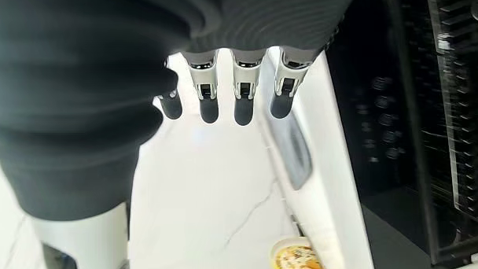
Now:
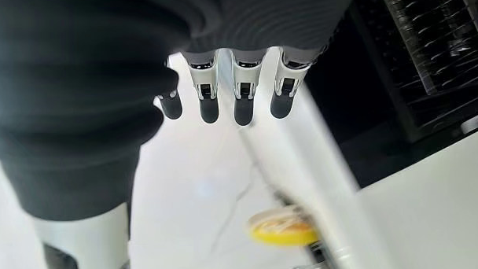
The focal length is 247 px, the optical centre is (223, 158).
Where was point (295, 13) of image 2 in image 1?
on the gripper
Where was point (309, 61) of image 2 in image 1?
on the gripper
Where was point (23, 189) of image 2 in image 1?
on the gripper
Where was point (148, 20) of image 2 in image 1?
on the gripper
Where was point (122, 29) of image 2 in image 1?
on the gripper
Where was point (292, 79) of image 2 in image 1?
on the gripper
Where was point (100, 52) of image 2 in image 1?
on the gripper
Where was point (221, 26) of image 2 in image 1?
on the gripper
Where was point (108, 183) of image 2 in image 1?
on the gripper
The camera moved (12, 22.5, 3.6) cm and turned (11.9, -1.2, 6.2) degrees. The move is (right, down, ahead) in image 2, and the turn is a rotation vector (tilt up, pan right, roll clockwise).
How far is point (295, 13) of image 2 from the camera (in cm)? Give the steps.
Match in image 1: it moves with the camera, so can't triangulate
Depth ≈ 7.4 cm
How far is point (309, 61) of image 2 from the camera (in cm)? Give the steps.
Match in image 1: it moves with the camera, so can't triangulate
Depth ≈ 11.2 cm
